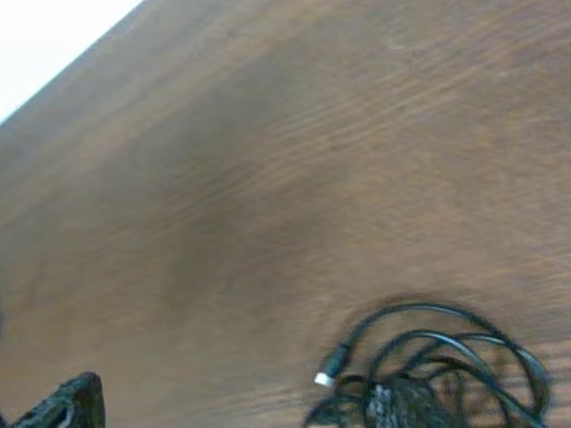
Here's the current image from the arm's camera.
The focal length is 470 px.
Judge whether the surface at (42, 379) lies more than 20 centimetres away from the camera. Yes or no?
yes
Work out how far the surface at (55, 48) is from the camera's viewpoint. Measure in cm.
Somewhere near 49.4 centimetres.
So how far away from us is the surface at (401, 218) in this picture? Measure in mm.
Around 269 millimetres.
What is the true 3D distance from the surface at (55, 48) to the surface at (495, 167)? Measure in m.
Around 0.461 metres, point to point.
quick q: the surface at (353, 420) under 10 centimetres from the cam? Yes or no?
no
